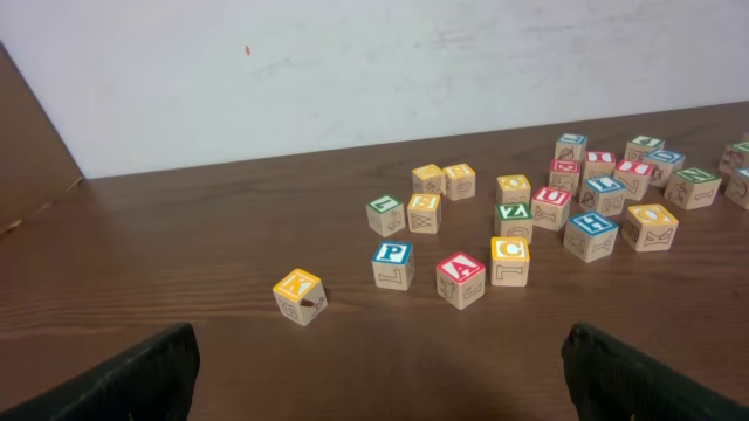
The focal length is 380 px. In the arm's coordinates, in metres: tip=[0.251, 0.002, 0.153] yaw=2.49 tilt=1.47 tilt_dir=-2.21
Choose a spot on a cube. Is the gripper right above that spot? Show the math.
Cube: at (462, 278)
Where the gripper would land: below the image
Gap right in the image: about 0.052 m
Gap up in the image: about 0.161 m
Image right, in the arm's axes = (cos(yaw), sin(yaw)) = (cos(2.49), sin(2.49)) = (-0.795, 0.606)
Image up, in the arm's axes = (-sin(yaw), cos(yaw)) = (-0.606, -0.795)
Move = gap right * image right + gap up * image up = 0.052 * (-0.795, 0.606) + 0.161 * (-0.606, -0.795) = (-0.139, -0.096) m
Goal = tip + move = (0.251, 0.002) + (-0.139, -0.096) = (0.112, -0.094) m
Distance to move = sqrt((-0.139)^2 + (-0.096)^2) = 0.169 m
Lined up (within 0.02 m)? 0.169 >= 0.02, so no
